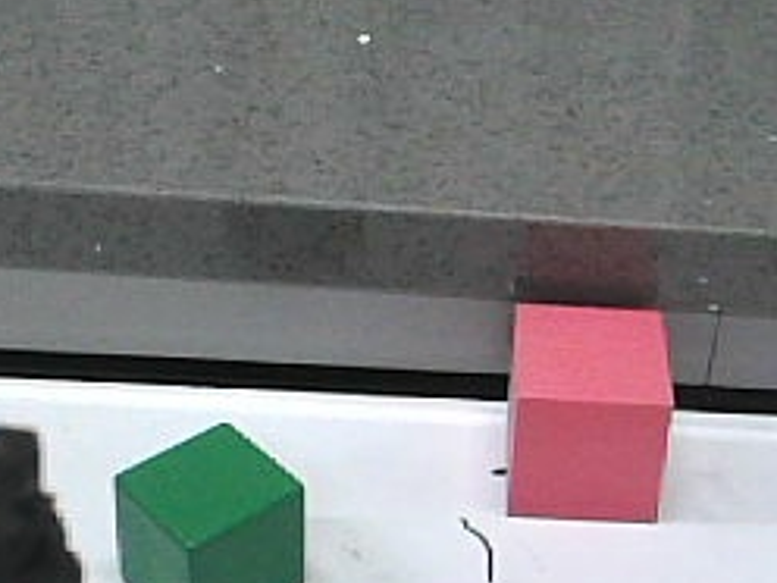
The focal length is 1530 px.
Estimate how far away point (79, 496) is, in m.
0.59
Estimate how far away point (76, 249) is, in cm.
62.1
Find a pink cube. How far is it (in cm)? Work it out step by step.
Position in the image: (590, 368)
Opposite edges: (588, 519), (594, 309)
Apparent span = √((594 − 588)² + (519 − 309)²) = 210 px
Real span ≈ 8.2 cm
Distance from the camera = focal length × real span / apparent span = 1530 × 8.2 / 210 = 59.7 cm
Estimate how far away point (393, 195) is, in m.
0.61
